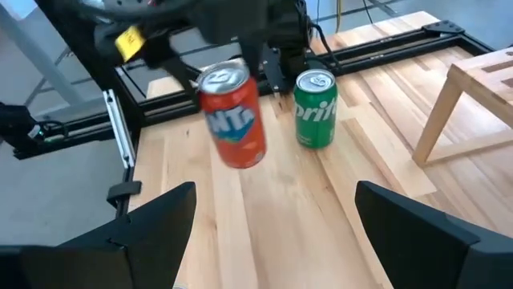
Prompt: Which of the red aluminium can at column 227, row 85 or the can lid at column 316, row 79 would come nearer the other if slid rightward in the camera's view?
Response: The red aluminium can

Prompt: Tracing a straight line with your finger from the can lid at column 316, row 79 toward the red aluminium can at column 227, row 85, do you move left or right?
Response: Left

